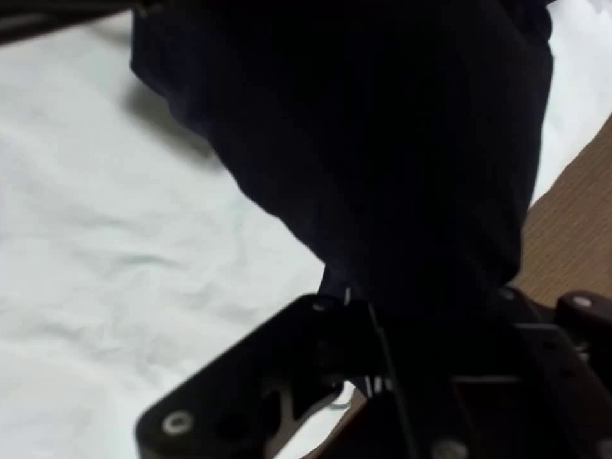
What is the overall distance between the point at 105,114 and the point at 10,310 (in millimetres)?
162

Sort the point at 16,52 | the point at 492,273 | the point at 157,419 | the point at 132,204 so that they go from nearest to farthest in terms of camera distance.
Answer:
the point at 157,419 < the point at 492,273 < the point at 16,52 < the point at 132,204

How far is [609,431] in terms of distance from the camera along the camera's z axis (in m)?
0.069

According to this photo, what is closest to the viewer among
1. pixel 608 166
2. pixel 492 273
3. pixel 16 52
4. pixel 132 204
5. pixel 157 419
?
pixel 157 419

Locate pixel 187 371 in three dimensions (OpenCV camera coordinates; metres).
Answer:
(-0.103, 0.124, 0.416)

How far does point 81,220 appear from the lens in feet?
1.089

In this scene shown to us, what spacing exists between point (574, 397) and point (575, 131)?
0.391m

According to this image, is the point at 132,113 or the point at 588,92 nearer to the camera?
the point at 132,113

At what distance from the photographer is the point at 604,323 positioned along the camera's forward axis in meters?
0.109

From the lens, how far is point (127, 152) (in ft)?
1.045

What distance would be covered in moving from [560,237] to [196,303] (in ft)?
4.857

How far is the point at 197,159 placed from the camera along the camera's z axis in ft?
1.088

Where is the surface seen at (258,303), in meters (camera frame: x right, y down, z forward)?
(-0.040, 0.063, 0.402)

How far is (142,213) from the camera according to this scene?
340 mm

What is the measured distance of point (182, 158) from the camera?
329 millimetres

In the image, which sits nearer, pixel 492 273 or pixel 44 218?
pixel 492 273

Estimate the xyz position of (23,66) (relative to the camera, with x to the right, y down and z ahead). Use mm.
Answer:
(-162, -94, 282)

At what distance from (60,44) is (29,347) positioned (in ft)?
0.735

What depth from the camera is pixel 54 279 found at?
0.346m

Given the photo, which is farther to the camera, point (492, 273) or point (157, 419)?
point (492, 273)

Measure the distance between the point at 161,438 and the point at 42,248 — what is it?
0.979 ft

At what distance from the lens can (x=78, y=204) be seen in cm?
32.6

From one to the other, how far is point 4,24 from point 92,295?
0.185 metres
